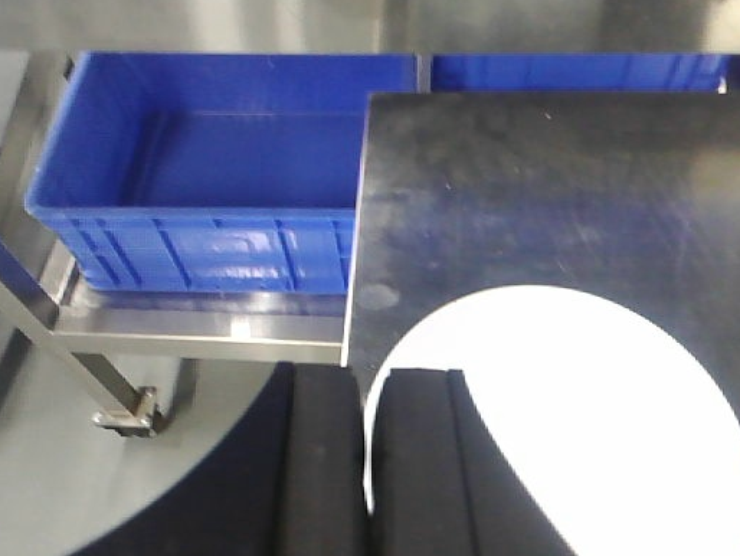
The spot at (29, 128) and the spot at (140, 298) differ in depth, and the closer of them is the spot at (140, 298).
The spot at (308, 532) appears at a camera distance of 81 mm.
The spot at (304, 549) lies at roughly 79 mm from the camera.
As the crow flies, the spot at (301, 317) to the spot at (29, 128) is 871 mm.
